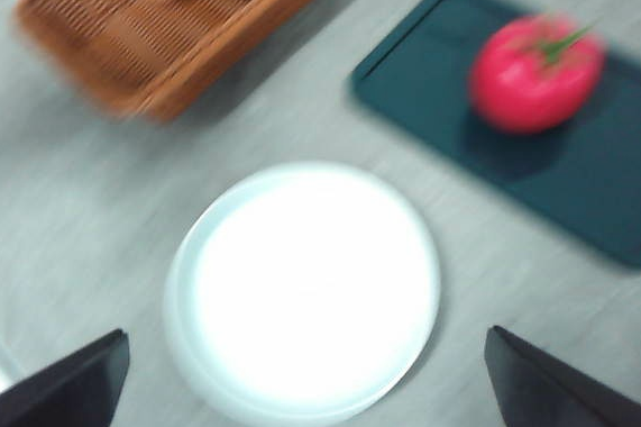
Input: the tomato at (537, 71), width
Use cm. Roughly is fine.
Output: 8
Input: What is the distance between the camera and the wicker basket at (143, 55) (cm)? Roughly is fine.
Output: 48
